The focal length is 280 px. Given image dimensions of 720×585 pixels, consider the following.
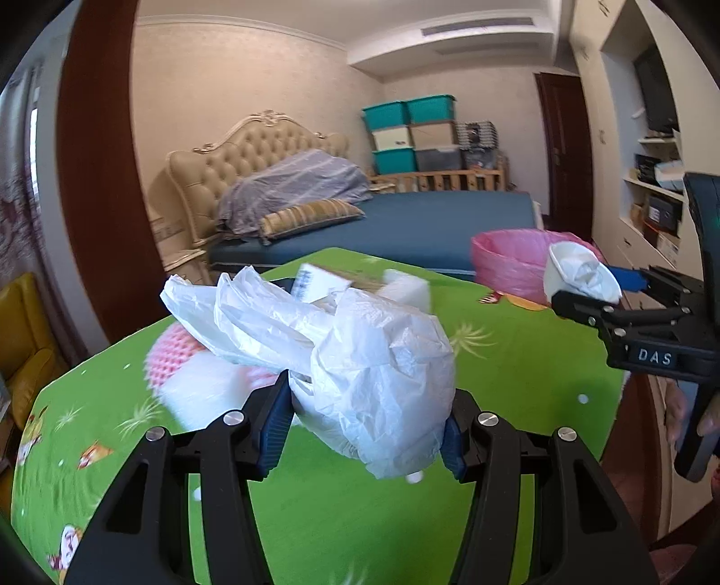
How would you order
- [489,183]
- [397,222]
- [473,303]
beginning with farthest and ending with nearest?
[489,183]
[397,222]
[473,303]

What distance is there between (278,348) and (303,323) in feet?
0.042

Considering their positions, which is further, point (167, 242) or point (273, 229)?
point (167, 242)

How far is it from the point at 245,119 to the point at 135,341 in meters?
2.291

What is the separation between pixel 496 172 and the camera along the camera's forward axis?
2633 millimetres

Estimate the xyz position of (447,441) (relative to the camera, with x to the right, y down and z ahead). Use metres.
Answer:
(0.028, 0.047, 0.078)

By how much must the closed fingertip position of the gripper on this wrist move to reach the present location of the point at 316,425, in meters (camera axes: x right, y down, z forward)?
(-0.017, 0.012, -0.037)

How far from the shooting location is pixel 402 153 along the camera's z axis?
318.9 cm

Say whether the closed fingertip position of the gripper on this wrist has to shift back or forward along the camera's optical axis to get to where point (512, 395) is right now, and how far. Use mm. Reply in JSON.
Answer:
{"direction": "forward", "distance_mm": 63}

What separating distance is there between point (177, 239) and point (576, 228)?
14.397 ft

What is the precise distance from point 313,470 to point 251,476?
12.8cm

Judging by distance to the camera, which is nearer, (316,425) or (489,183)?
(316,425)

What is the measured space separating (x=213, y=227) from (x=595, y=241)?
135.13 inches

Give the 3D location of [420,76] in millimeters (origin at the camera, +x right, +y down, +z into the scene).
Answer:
(881, -3404, 3208)

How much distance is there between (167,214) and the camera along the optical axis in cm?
156.1

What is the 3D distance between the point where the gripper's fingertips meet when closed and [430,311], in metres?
0.213

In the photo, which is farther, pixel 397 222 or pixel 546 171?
pixel 546 171

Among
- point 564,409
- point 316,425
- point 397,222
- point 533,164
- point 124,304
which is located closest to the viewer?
point 316,425

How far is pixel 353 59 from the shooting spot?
2.785 metres

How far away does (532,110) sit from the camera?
2627mm

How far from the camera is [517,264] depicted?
341mm

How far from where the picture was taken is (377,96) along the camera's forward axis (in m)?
3.473

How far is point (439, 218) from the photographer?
1.293 meters

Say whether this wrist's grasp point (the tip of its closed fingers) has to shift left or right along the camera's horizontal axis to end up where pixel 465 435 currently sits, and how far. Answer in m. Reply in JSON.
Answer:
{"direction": "right", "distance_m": 0.031}

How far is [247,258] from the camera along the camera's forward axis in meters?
1.499

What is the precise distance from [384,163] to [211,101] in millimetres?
2351

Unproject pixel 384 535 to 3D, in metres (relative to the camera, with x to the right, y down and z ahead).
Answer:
(0.013, 0.139, 0.118)
